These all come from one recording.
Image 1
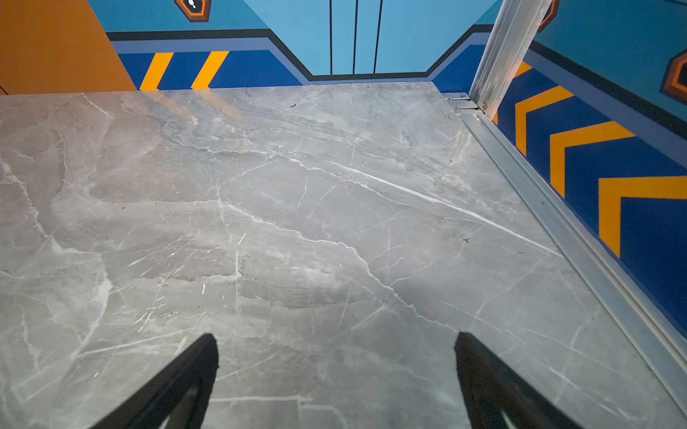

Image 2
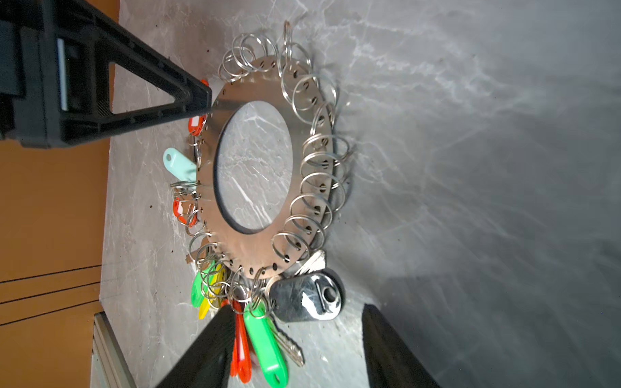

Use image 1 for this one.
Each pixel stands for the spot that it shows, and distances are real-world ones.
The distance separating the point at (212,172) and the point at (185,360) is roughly 0.230 metres.
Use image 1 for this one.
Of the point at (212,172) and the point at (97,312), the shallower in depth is the point at (97,312).
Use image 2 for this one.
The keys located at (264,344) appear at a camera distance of 0.141 metres.
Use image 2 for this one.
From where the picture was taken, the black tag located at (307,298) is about 0.125 metres away.
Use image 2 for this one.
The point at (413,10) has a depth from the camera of 0.097 metres.
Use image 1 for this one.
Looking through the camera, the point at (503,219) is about 0.231 metres away.
